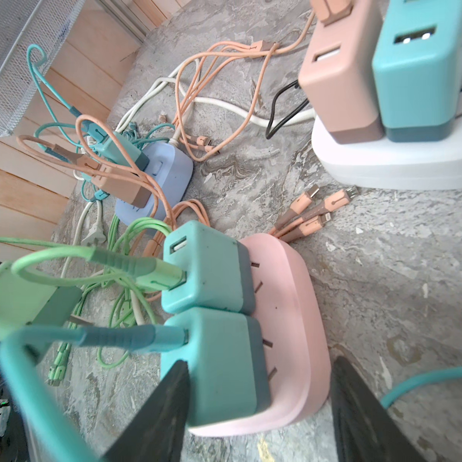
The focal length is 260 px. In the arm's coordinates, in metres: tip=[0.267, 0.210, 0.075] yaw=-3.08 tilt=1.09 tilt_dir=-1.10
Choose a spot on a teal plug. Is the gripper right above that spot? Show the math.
Teal plug: at (209, 254)
Going straight down, the gripper lands at: (294, 372)
Offset right in the image ~ -0.021 m
Offset up in the image ~ 0.047 m
Image right, in the arm's axes = (cos(yaw), sin(yaw)) = (cos(-3.08), sin(-3.08)) = (-0.998, -0.062)
Image up, in the arm's axes = (-sin(yaw), cos(yaw)) = (0.062, -0.998)
Move = offset right * image right + offset up * image up = -0.021 * (-0.998, -0.062) + 0.047 * (0.062, -0.998) = (0.024, -0.046) m
New position = tip + move = (0.267, 0.210) + (0.024, -0.046) = (0.291, 0.164) m
Length of the move = sqrt(0.024**2 + (-0.046)**2) = 0.052 m
Lined up (within 0.02 m)? 0.052 >= 0.02, so no
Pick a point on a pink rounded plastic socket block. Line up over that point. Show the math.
Pink rounded plastic socket block: at (286, 313)
Going straight down, the gripper lands at: (294, 372)
Offset right in the image ~ -0.003 m
Offset up in the image ~ 0.024 m
Image right, in the arm's axes = (cos(yaw), sin(yaw)) = (cos(-3.08), sin(-3.08)) = (-0.998, -0.062)
Image up, in the arm's axes = (-sin(yaw), cos(yaw)) = (0.062, -0.998)
Move = offset right * image right + offset up * image up = -0.003 * (-0.998, -0.062) + 0.024 * (0.062, -0.998) = (0.004, -0.024) m
New position = tip + move = (0.267, 0.210) + (0.004, -0.024) = (0.271, 0.186) m
Length of the move = sqrt(0.004**2 + (-0.024)**2) = 0.024 m
Lined up already (within 0.02 m)? 0.024 >= 0.02, so no
